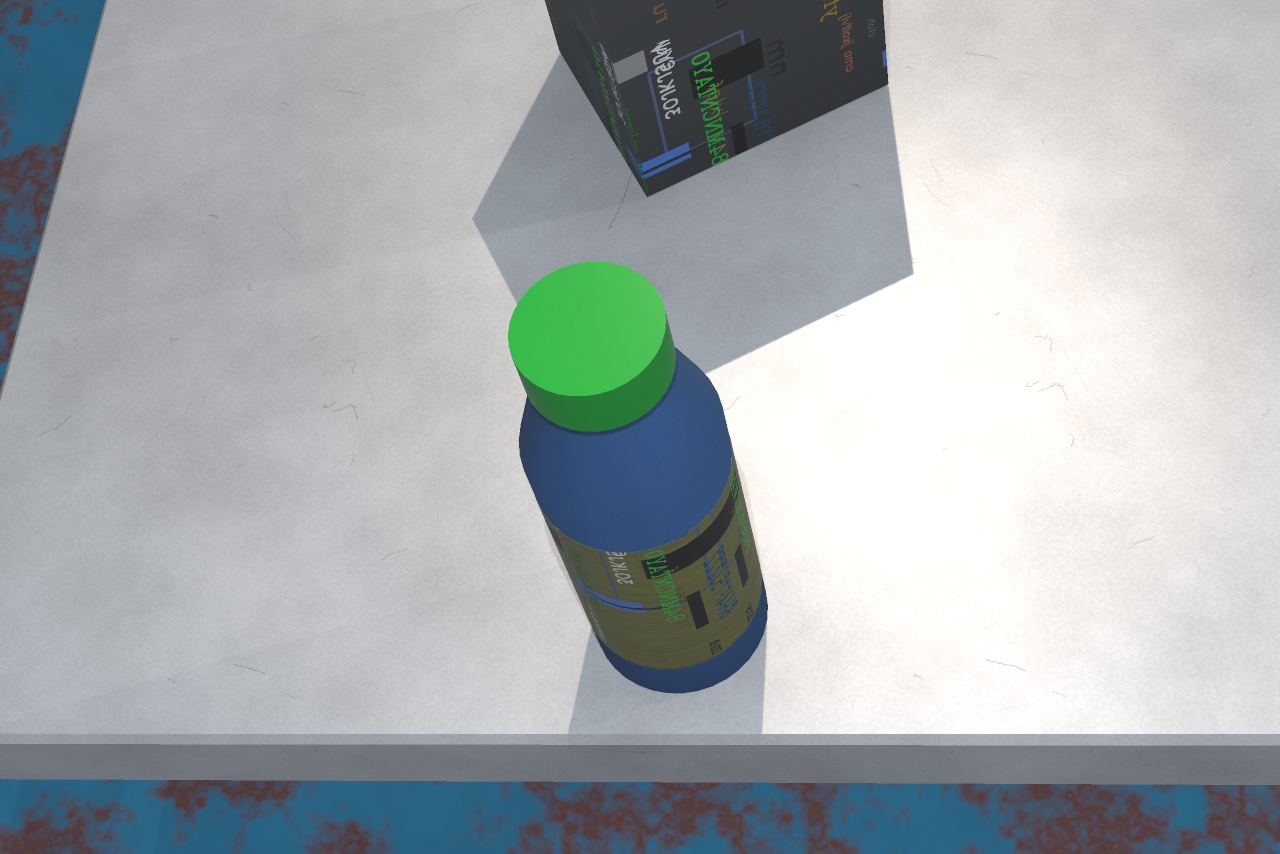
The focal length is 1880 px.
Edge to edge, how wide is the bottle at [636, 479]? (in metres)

0.041 m.

